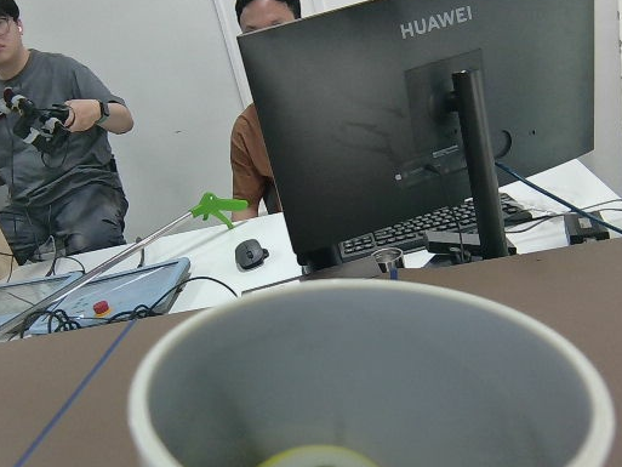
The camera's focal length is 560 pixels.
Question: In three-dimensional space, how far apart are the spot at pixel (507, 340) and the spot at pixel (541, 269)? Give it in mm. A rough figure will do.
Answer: About 600 millimetres, straight-line.

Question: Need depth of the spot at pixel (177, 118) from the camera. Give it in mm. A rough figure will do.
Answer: The spot at pixel (177, 118) sits about 2693 millimetres away.

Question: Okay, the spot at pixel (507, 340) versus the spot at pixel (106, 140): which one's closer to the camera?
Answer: Should be the spot at pixel (507, 340).

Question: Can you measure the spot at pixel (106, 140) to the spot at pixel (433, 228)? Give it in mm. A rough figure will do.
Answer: ~1430 millimetres

